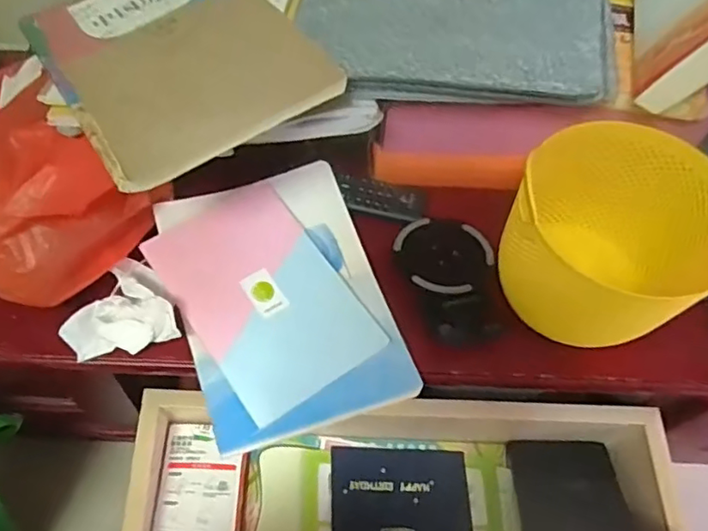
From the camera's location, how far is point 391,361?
52.1cm

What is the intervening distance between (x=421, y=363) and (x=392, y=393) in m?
0.04

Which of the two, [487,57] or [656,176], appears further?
[656,176]

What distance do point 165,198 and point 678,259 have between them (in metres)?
0.48

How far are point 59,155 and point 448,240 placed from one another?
35.2 cm

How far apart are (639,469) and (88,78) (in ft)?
2.04

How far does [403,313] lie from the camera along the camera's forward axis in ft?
1.80

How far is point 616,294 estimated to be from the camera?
0.51 meters

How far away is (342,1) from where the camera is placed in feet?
1.72

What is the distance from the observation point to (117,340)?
49.6 cm

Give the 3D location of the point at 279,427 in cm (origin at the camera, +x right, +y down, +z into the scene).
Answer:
(-6.5, 14.0, 49.1)

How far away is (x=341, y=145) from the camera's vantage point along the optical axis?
26.26 inches

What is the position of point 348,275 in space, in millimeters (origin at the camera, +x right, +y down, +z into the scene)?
(-7, 12, 566)

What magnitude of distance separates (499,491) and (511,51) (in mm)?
439

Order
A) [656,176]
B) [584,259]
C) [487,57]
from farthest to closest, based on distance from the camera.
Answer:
[584,259], [656,176], [487,57]

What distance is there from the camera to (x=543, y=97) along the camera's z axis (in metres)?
0.50

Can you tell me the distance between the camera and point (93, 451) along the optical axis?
2.508 feet

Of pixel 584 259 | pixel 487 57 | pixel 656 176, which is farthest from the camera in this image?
pixel 584 259

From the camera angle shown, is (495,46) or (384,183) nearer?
(495,46)

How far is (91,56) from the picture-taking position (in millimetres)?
485

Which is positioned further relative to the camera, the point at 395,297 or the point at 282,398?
the point at 395,297

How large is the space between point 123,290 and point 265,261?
13.3 cm

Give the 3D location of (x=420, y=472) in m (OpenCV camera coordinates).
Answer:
(0.071, 0.227, 0.632)
